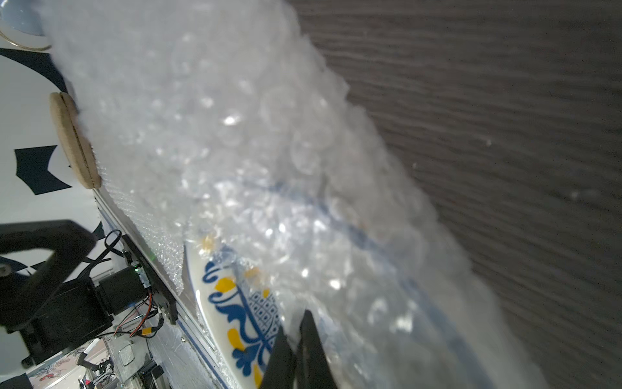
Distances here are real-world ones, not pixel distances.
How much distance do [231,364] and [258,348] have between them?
15mm

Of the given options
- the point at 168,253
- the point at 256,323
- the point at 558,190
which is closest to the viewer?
the point at 558,190

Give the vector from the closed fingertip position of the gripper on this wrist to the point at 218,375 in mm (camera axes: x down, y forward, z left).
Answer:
(202, 233, 127)

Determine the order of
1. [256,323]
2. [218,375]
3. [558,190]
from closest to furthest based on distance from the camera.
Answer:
[558,190] < [256,323] < [218,375]

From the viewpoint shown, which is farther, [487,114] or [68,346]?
[68,346]

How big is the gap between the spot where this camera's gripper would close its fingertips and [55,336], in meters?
0.410

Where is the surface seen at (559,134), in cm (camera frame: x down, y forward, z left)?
(-1.5, 5.6, -6.6)

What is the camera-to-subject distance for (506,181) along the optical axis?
6.5 cm

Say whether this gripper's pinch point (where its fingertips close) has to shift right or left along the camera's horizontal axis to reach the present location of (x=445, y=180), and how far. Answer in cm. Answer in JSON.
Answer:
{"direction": "right", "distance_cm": 4.8}

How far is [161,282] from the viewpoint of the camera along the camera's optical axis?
1.193ft

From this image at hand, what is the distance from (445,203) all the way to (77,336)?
0.476 metres

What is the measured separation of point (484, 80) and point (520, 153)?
0.022 m

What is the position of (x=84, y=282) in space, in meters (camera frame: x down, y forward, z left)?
(0.124, 0.334, 0.335)

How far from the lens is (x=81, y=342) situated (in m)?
0.313

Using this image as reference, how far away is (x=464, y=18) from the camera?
6.0 cm

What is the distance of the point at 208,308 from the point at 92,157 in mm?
448

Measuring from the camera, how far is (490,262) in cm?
7.4

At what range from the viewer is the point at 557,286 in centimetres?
6.5

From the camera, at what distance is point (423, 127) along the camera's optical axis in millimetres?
74

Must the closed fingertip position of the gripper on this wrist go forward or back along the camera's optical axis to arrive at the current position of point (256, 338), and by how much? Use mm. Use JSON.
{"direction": "forward", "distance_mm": 25}

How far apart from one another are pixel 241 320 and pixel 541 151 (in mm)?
138

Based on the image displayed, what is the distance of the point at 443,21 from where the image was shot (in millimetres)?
63

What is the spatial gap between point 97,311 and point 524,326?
490 mm

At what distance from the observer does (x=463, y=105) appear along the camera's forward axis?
6.6 cm

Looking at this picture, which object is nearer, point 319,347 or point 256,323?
point 319,347

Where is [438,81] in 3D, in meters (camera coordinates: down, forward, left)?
(-0.033, 0.068, -0.042)

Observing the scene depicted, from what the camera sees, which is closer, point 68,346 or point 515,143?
point 515,143
